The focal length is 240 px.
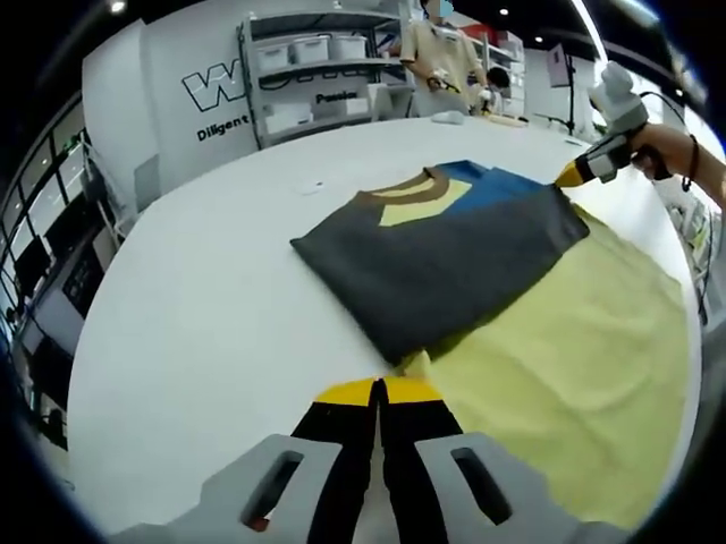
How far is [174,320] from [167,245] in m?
0.208

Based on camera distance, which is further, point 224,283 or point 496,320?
point 224,283

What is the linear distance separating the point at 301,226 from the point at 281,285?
3.67 inches

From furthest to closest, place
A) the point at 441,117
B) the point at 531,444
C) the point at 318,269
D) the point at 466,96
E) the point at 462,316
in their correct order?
the point at 466,96, the point at 441,117, the point at 318,269, the point at 462,316, the point at 531,444

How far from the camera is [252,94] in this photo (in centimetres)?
168.0

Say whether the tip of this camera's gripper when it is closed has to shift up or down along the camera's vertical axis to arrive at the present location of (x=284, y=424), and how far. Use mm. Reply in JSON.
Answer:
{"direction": "down", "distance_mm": 33}

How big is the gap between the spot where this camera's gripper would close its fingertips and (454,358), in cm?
5.2

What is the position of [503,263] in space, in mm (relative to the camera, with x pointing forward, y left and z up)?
(172, -108, 7)

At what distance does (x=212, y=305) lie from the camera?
7.11 inches

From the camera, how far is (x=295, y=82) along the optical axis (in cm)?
183.2

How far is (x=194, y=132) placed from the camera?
5.052 ft

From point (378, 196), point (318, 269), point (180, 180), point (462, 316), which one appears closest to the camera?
point (462, 316)

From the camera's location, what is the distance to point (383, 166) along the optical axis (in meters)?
0.390

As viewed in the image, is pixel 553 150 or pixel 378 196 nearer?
pixel 378 196

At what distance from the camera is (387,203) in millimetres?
263

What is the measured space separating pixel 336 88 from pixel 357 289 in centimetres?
284.5

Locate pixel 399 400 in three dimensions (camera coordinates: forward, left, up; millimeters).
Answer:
(86, -13, -52)

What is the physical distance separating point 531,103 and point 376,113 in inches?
148.92

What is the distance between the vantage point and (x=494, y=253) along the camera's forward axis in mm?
180

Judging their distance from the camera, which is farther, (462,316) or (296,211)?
(296,211)

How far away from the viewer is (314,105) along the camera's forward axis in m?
2.093

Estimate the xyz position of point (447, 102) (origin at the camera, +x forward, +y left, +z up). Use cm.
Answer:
(111.3, -47.0, 100.5)

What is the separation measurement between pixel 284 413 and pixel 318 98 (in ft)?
9.212

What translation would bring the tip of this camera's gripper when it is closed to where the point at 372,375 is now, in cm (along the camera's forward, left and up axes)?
(0.2, -0.5, -0.8)

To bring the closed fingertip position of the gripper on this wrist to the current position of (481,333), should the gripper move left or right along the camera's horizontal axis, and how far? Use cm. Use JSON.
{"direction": "right", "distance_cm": 7.3}

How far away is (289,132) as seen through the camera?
160.6 cm

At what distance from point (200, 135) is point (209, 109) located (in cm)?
27.4
